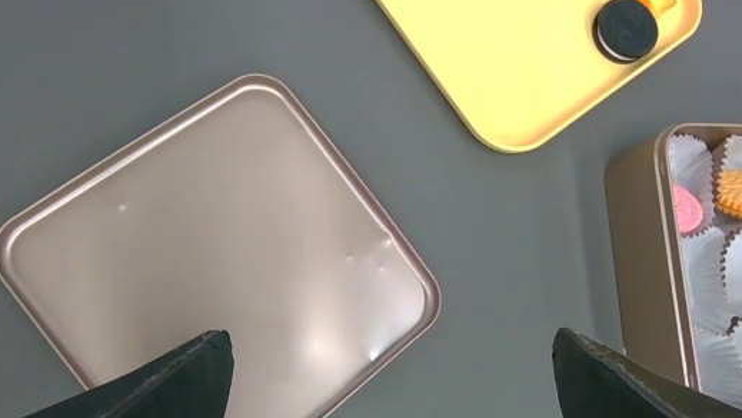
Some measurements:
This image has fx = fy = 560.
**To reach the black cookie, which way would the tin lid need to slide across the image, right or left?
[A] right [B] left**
[A] right

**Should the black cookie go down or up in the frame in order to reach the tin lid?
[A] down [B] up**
[A] down

